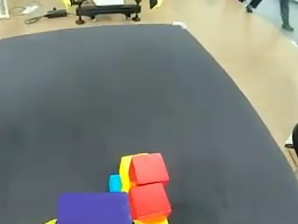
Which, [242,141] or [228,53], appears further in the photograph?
[228,53]

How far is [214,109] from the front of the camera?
476 mm

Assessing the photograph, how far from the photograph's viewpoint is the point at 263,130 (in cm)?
46.0

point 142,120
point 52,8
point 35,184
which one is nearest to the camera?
point 35,184

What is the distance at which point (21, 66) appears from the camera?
47.9 centimetres

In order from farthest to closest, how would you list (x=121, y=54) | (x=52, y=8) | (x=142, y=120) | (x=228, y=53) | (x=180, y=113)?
1. (x=52, y=8)
2. (x=228, y=53)
3. (x=121, y=54)
4. (x=180, y=113)
5. (x=142, y=120)

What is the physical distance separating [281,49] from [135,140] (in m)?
3.12

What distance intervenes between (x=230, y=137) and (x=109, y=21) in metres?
2.33

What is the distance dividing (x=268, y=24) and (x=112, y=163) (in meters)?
3.94

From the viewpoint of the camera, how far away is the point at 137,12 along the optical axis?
7.911 feet

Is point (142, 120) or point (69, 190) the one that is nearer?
point (69, 190)

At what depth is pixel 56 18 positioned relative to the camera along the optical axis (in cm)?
239.1

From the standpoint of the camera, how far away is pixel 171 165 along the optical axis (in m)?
0.37

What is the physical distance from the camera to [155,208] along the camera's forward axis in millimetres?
193

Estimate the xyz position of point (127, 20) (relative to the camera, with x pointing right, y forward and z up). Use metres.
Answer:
(-0.206, 2.518, 1.013)

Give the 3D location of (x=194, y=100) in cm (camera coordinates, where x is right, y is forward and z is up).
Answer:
(9.3, 48.5, 2.5)

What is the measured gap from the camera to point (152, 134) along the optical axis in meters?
0.40

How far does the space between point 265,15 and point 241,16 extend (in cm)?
77.3

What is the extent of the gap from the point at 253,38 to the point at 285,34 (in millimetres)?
1037

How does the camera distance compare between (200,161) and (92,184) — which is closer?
(92,184)

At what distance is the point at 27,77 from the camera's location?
45.7cm

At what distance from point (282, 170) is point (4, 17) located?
3013 millimetres

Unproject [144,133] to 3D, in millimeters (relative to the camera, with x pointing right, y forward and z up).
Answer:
(-8, 402, -35)
